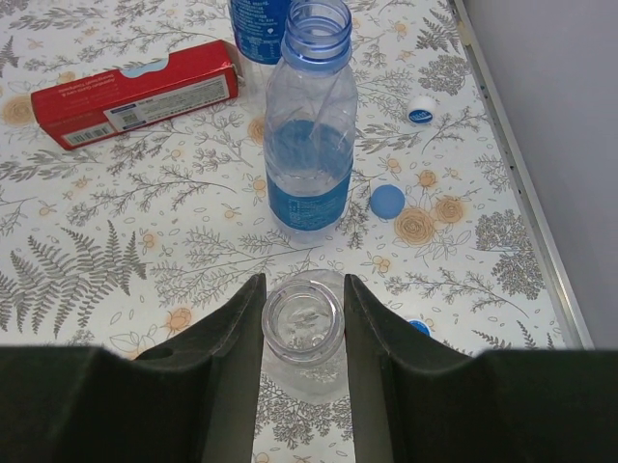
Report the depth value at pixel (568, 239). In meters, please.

0.382

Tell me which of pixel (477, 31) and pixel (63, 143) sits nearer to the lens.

pixel (63, 143)

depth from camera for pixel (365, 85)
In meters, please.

0.426

